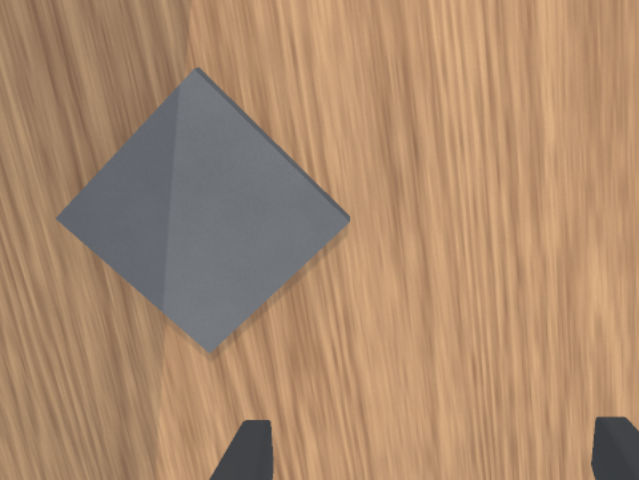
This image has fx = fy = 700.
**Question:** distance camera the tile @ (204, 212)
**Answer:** About 22.5 cm.

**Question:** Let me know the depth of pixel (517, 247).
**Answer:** About 23.1 cm.

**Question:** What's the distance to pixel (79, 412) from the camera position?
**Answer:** About 25.8 cm.

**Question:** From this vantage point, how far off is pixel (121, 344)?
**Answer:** About 24.9 cm.

